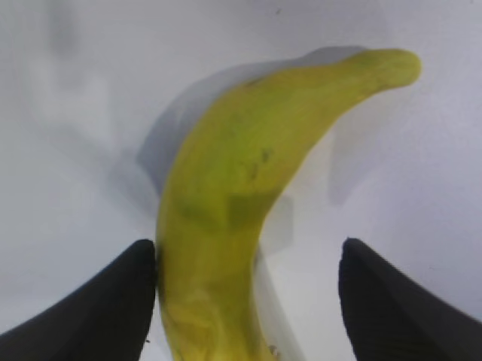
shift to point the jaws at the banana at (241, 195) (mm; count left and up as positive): [2, 26]
